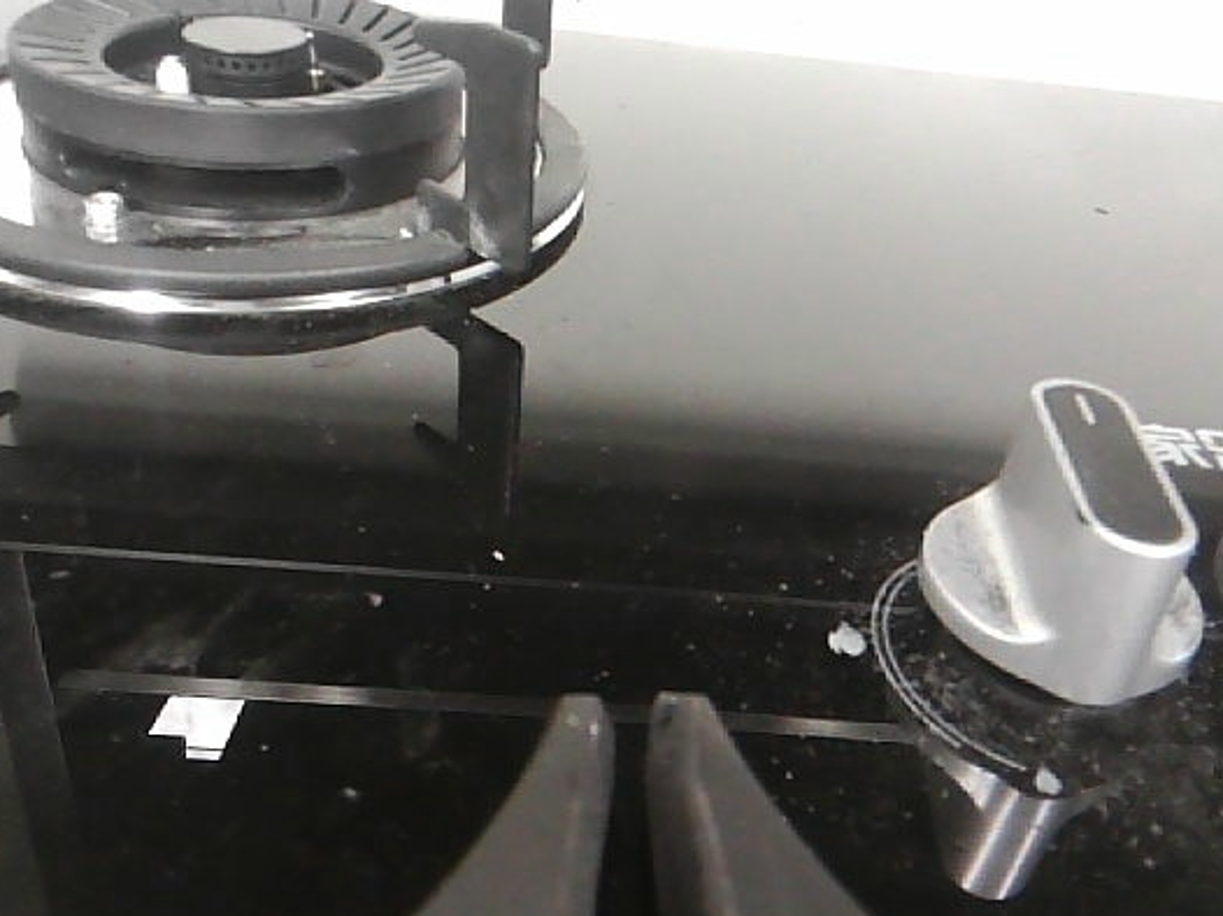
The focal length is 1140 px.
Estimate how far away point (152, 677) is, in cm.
17.2
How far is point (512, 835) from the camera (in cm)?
8.4
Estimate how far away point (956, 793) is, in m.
0.167
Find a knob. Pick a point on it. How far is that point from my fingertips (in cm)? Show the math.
Where the fingertips would meet: pixel (631, 779), depth: about 11.6 cm
Knob: pixel (1049, 570), depth: about 16.7 cm
Forward = object depth - fingertip depth = 16.7 - 11.6 = 5.1 cm
Right of the fingertips: about 6.0 cm
Down from the fingertips: about -1.6 cm
Distance = sqrt(forward^2 + right^2 + down^2) = sqrt(5.1^2 + 6.0^2 + (-1.6)^2) = 8.0 cm
